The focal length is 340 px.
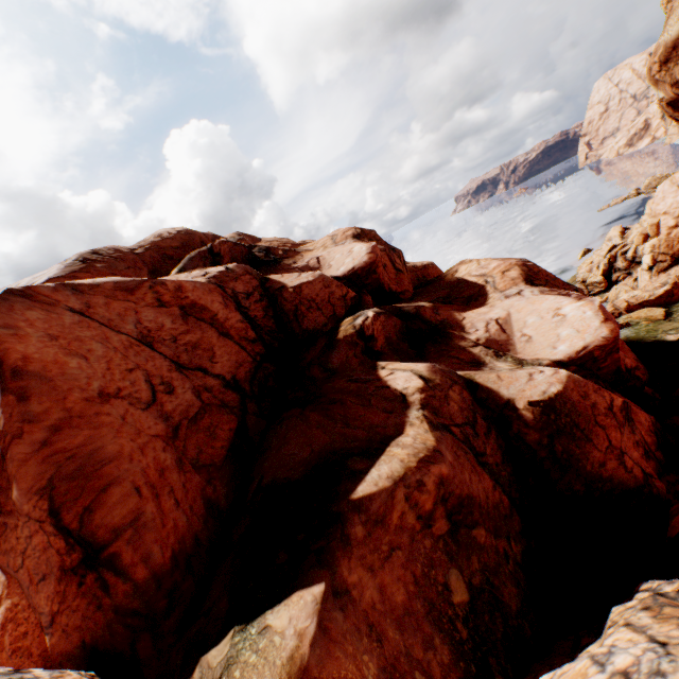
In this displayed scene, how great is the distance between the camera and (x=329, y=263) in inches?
1136

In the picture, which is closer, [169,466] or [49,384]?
[49,384]

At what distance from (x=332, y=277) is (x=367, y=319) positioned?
8.25 metres

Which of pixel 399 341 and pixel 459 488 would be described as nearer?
pixel 459 488

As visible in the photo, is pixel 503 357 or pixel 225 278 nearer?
pixel 503 357

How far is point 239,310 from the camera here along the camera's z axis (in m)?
21.5

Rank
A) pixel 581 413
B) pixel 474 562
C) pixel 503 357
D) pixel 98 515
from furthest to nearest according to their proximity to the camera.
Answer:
pixel 503 357 > pixel 581 413 > pixel 474 562 > pixel 98 515

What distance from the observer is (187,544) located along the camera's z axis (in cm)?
1033

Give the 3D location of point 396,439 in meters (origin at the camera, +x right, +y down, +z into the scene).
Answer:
(2.05, 3.62, 12.26)

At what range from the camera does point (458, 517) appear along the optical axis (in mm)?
10383

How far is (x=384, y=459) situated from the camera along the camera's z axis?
35.5ft

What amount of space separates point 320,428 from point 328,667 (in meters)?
8.60

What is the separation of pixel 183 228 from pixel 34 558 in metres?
30.1

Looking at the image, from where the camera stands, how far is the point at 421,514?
9.72 m

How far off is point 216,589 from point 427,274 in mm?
36334

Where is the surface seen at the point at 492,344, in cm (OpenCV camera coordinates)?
(903, 28, 2000)

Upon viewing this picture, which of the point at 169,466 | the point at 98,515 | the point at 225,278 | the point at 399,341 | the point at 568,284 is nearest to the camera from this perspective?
the point at 98,515

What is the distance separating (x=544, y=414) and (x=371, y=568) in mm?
10642

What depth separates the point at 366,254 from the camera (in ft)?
87.0

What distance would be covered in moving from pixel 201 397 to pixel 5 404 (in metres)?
7.13

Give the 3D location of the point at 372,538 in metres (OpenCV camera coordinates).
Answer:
(0.84, 4.98, 8.50)

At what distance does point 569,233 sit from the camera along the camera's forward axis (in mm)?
74562

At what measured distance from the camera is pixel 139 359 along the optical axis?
14500 millimetres
